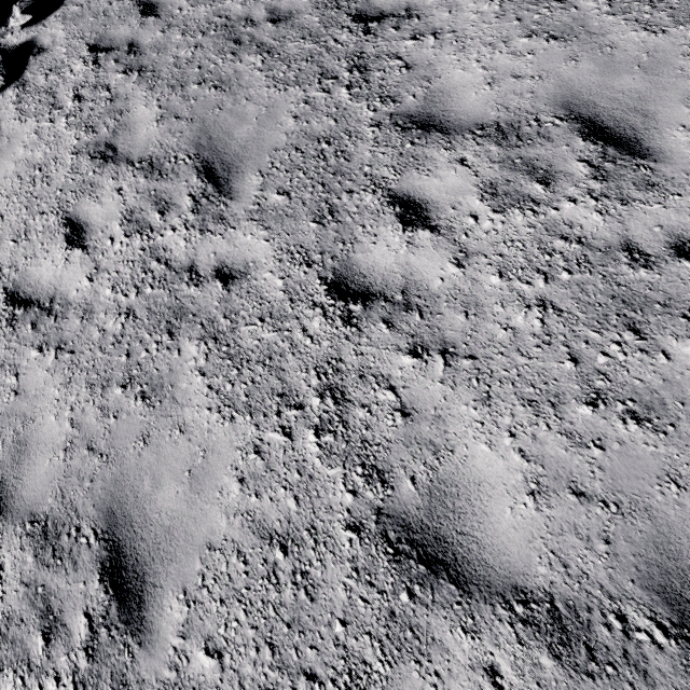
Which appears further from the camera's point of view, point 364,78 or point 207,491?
point 364,78

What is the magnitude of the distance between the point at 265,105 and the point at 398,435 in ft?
14.3

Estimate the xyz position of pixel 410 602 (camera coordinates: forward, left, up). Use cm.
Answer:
(236, -45, -176)

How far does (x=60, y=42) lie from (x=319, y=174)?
5.59m

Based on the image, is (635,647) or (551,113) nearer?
(635,647)

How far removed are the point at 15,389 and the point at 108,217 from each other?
2.24 m

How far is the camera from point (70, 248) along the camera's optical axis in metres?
4.29

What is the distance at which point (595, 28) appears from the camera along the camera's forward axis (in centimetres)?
376

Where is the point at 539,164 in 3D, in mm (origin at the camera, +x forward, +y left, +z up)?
(3314, -1870, 1735)

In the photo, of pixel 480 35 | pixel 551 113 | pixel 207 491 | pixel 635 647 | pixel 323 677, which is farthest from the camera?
pixel 480 35

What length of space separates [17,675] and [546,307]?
5229 millimetres

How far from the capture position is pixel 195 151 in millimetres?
4297

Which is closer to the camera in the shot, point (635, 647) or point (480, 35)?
point (635, 647)

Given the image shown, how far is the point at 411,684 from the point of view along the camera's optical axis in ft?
7.23

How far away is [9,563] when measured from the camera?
3107 mm

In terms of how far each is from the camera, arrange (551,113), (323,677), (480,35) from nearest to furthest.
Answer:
1. (323,677)
2. (551,113)
3. (480,35)

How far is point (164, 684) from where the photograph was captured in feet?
8.24

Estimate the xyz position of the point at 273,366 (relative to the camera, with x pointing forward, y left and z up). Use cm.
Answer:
(323, 67, -20)

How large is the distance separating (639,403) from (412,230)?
7.58 ft

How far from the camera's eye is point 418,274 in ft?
10.6

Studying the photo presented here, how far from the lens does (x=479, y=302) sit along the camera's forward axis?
118 inches

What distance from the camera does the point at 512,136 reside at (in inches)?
138

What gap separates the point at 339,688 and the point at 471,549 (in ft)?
4.15
